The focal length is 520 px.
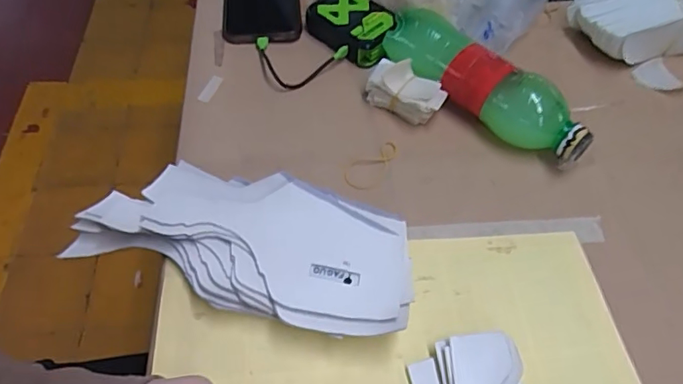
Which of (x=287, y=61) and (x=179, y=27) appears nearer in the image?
(x=287, y=61)

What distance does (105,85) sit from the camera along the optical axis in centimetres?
143.2

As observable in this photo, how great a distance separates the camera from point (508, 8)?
504mm

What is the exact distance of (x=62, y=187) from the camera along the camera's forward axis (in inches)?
49.59

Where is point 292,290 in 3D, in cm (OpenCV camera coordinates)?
(-3.2, 6.5, 34.3)

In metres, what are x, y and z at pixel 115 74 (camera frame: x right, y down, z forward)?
(-0.628, -0.327, 1.447)

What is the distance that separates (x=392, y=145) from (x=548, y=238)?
0.480 ft

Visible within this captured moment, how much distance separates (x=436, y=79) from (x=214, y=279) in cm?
26.2

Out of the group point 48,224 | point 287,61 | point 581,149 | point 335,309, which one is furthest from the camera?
point 48,224

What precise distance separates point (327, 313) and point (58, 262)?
39.63 inches

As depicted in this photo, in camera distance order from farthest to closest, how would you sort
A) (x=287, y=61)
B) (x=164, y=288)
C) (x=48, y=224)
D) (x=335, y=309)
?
1. (x=48, y=224)
2. (x=287, y=61)
3. (x=164, y=288)
4. (x=335, y=309)

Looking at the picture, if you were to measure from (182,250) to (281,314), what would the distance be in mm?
92

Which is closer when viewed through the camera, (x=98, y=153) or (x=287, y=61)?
(x=287, y=61)

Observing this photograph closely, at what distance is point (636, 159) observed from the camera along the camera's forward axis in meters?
0.447

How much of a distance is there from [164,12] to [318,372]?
1.439 meters

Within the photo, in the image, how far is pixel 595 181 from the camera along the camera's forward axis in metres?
0.435

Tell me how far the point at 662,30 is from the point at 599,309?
0.983 feet

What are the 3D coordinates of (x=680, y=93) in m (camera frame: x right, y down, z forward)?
(0.327, -0.095, 0.503)

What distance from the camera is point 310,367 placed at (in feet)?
1.114

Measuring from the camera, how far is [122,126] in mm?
1394

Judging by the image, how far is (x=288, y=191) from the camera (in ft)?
1.269

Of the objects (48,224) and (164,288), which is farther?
(48,224)

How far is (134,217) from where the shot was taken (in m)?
0.377
